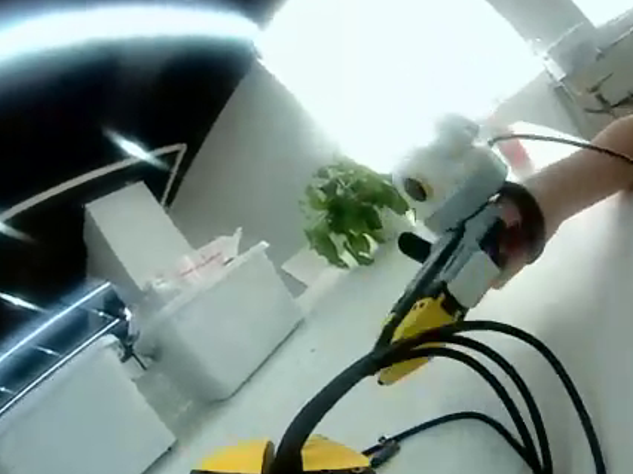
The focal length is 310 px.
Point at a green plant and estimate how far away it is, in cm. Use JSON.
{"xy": [348, 196], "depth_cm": 87.2}
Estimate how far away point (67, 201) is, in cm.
254.1
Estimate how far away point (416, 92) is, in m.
1.87
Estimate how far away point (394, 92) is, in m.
1.97
